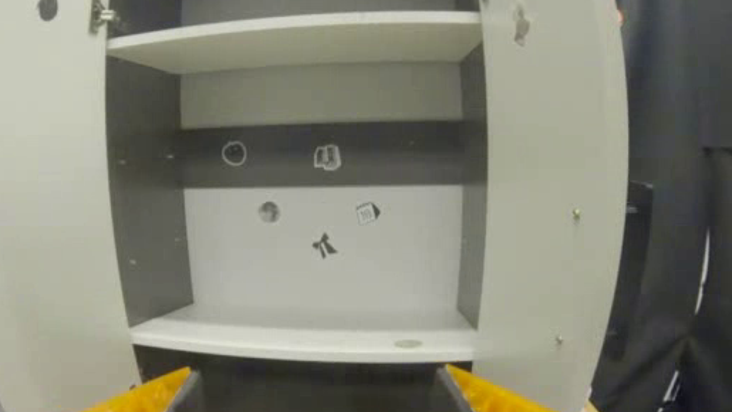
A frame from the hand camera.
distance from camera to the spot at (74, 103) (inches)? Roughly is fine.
17 in
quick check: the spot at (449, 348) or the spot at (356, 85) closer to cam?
The spot at (449, 348)
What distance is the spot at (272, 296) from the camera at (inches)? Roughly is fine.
33 in
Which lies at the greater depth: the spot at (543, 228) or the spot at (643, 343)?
The spot at (643, 343)
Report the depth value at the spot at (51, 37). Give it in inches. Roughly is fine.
15 in
